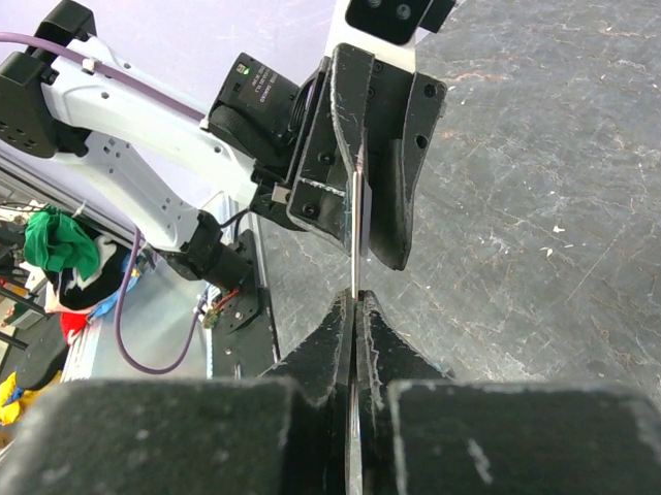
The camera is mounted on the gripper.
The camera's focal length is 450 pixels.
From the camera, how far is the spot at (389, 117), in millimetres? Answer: Close to 248 millimetres.
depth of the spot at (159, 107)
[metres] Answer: 0.378 metres or so.
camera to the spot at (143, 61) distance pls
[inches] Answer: The camera is 30.8 inches from the spot at (143, 61).
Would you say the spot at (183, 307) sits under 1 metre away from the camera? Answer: yes
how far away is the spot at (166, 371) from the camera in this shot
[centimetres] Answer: Depth: 72.1 centimetres.
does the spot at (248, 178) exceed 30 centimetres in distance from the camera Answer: yes
